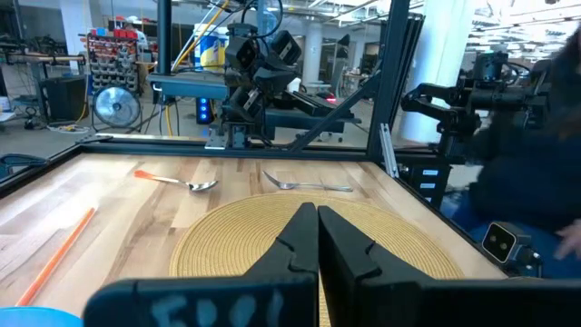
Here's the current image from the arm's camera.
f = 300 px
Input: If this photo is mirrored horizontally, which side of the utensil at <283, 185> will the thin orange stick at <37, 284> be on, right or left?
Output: right
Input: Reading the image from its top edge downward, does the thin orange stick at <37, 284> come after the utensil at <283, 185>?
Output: yes
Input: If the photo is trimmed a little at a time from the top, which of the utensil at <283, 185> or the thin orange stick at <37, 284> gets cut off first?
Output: the utensil
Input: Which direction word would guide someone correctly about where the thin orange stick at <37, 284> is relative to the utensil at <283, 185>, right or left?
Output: left
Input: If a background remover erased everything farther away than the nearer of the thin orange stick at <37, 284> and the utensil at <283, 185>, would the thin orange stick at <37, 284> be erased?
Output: no
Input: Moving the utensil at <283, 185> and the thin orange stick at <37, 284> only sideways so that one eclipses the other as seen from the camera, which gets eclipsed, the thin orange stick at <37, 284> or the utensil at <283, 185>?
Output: the utensil
